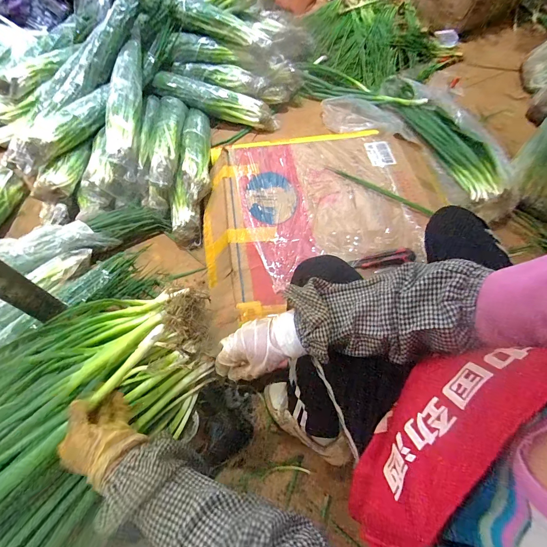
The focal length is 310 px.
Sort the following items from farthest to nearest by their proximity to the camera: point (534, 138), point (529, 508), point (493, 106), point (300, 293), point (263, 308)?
point (493, 106), point (534, 138), point (263, 308), point (300, 293), point (529, 508)

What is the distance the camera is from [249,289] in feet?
2.54

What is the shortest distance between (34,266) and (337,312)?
35.58 inches

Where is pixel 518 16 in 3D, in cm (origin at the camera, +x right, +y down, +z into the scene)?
(116.3, -122.1, 147.3)

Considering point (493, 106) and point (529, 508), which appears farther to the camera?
point (493, 106)

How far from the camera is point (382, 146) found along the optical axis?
1000 millimetres

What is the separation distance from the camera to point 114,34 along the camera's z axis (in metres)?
1.06

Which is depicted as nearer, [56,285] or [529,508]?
[529,508]

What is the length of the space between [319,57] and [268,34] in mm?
318

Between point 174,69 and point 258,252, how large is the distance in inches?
36.04

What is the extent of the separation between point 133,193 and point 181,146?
22.2cm

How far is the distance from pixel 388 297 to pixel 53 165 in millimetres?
1145

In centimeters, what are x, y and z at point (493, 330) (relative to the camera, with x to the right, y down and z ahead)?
(21.6, 5.6, 30.4)

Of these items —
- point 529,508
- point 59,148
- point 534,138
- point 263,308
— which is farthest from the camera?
point 534,138

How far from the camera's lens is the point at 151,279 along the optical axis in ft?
3.07

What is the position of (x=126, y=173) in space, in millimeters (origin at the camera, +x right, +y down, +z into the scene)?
(-442, -301, 934)

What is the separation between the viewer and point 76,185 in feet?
3.42

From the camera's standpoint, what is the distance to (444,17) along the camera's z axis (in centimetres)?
140.9

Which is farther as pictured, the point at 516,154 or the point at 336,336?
the point at 516,154

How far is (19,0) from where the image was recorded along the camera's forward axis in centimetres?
147.9

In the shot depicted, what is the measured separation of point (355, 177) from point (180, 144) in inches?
22.95

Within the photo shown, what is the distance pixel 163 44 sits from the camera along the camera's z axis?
3.892ft

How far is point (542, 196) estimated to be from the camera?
39.99 inches
